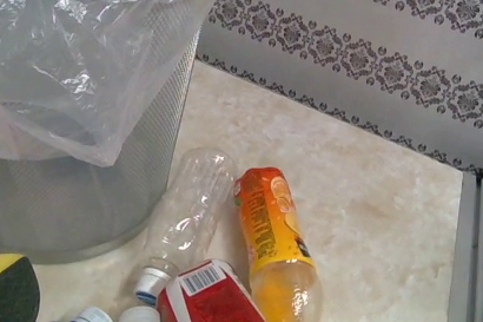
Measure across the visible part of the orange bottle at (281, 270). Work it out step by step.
Real size ≈ 5.8 cm
Edge pixels: (250, 280), (312, 262)
Apparent size = sqrt((312 - 250)^2 + (280 - 262)^2) = 65 px
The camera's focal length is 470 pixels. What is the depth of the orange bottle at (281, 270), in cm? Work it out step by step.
Distance = focal length * real size / apparent size = 470 * 5.8 / 65 = 41.9 cm
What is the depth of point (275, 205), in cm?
45.9
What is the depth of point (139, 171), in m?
0.407
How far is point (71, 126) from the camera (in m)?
0.282
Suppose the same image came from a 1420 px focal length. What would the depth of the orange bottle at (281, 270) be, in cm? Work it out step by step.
Distance = focal length * real size / apparent size = 1420 * 5.8 / 65 = 126.7 cm
